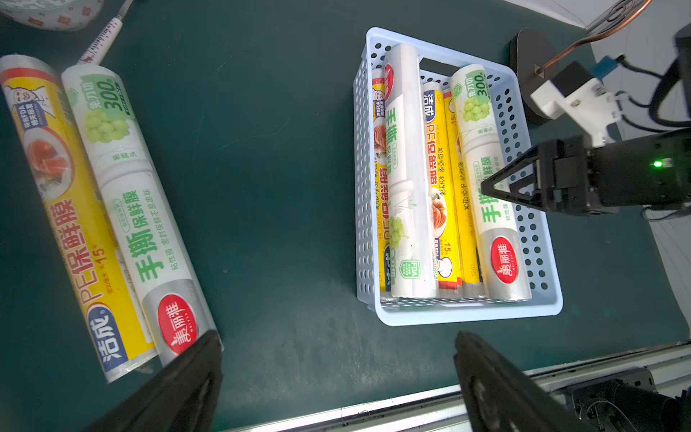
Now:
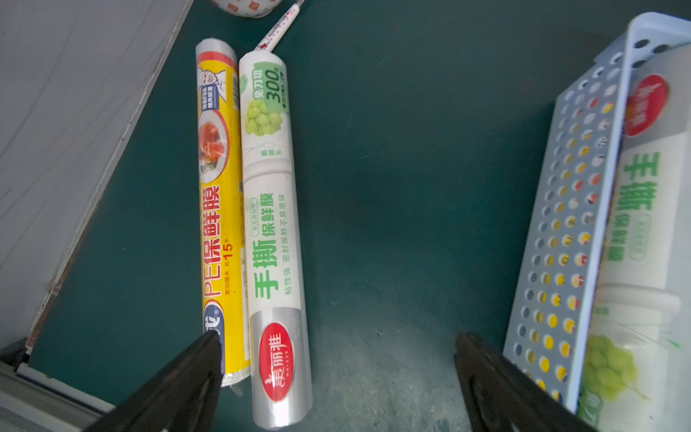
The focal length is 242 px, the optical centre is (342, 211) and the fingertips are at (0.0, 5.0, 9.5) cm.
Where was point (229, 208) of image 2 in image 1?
[89, 217]
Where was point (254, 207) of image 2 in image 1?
[119, 206]
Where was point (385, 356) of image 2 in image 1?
[278, 294]
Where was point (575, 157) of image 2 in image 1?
[363, 118]
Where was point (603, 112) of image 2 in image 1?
[367, 88]
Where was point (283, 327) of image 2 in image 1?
[177, 295]
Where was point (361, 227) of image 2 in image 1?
[235, 204]
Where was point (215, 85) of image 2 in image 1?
[35, 101]
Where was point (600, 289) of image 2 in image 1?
[388, 192]
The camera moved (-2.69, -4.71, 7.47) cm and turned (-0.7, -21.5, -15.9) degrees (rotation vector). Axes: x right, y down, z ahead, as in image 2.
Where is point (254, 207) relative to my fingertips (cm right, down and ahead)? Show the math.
Same point in image 1: (119, 206)
Lens distortion: small
Without the rotation = (119, 206) rotated by (0.7, 21.5, 15.9) degrees = (255, 167)
Shift in y = 167 - 207 = -40 px
Pixels from centre = 167 - 211 = -44 px
Depth = (focal length * move down - pixels from centre * move ahead) / shift = (242 * (-4.71) - (-44) * 7.47) / (-40) = (-1139.82 - (-328.68)) / (-40) = -811.14 / (-40) = 20.3 cm
Right of the camera = (x - centre x) * depth / focal length = (254 - 342) * 20.3 / 242 = -7.4 cm
Down from the camera = (y - centre y) * depth / focal length = (207 - 211) * 20.3 / 242 = -0.3 cm
From the fingertips = (right, down, depth) - fingertips = (-7.4, -0.3, 20.3) - (0.0, 5.0, 9.5) = (-7.4, -5.3, 10.8) cm
Is that point where the fingertips would close? no
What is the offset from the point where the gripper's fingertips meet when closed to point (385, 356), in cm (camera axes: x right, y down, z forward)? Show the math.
Same point in image 1: (278, 294)
Lens distortion: small
Without the rotation = (278, 294) rotated by (0.7, 21.5, 15.9) degrees = (350, 280)
Shift in y = 280 - 356 = -76 px
Pixels from centre = 280 - 211 = 69 px
Depth = (focal length * move down - pixels from centre * move ahead) / shift = (242 * (-4.71) - 69 * 7.47) / (-76) = (-1139.82 - 515.43) / (-76) = -1655.25 / (-76) = 21.8 cm
Right of the camera: about 3.8 cm
Down from the camera: about 12.2 cm
From the fingertips = (right, down, depth) - fingertips = (3.8, 12.2, 21.8) - (0.0, 5.0, 9.5) = (3.8, 7.2, 12.3) cm
Is that point where the fingertips would close? no
